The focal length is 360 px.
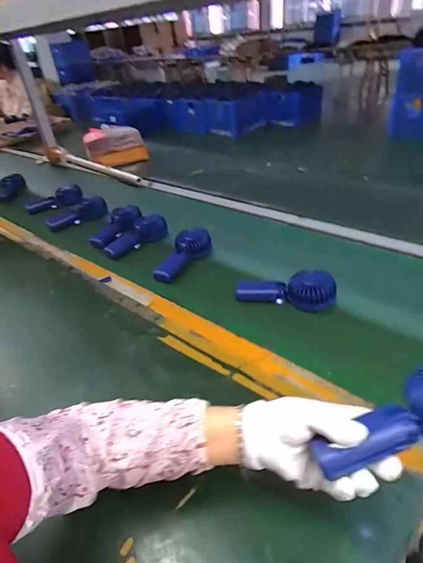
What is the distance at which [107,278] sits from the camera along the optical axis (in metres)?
0.772

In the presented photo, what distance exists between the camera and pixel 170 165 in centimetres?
136.1

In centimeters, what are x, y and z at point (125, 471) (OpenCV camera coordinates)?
(-8.8, 19.5, 36.6)

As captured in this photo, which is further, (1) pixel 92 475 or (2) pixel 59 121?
(2) pixel 59 121

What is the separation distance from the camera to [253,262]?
0.830 m

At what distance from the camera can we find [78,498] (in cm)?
36.5

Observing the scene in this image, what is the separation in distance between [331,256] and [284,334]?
0.701 feet

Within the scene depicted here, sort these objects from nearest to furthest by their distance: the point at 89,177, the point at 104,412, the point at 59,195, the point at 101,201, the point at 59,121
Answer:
1. the point at 104,412
2. the point at 101,201
3. the point at 59,195
4. the point at 89,177
5. the point at 59,121

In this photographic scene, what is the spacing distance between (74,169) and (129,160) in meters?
0.227

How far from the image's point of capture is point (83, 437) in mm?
354

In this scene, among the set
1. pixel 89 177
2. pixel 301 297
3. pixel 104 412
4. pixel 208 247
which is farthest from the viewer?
pixel 89 177

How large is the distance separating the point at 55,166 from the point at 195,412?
4.489ft

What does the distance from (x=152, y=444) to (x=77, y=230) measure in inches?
29.79

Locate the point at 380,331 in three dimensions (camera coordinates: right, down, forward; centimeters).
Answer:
(30.0, 8.9, 63.6)

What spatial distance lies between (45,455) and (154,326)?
361 millimetres

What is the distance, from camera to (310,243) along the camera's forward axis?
0.807 meters

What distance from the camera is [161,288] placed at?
77.2cm

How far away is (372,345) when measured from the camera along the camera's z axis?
643 millimetres

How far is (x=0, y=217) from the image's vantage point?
1080 mm

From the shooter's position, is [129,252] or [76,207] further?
[76,207]

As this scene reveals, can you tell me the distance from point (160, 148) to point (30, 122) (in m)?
0.689

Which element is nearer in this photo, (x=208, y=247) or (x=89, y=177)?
(x=208, y=247)

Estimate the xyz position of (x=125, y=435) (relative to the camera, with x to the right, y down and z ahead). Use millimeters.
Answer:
(-90, 162, 375)
